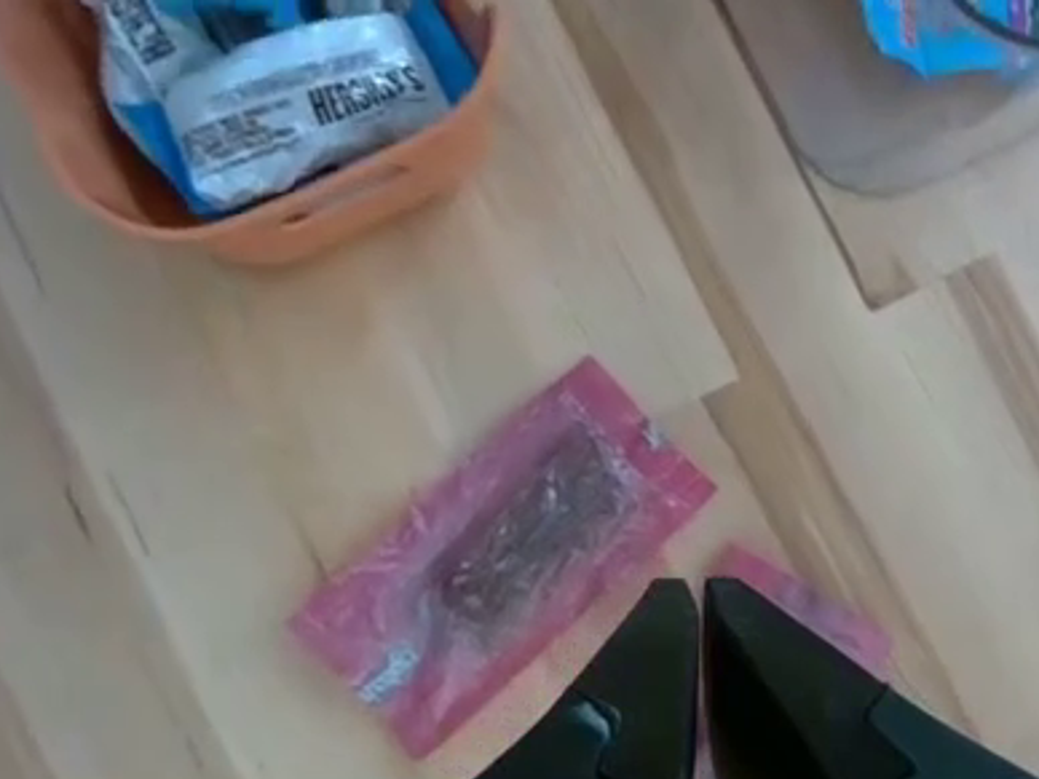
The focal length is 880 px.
The pink candy packet @ (539, 526) sits 24 cm from the camera.
Measured across, the pink candy packet @ (539, 526) comes to 5 cm.
Along the camera's viewing axis, the orange tray @ (44, 41) is 20 cm out.
Physically, the pink candy packet @ (539, 526) is about 11 cm in length.
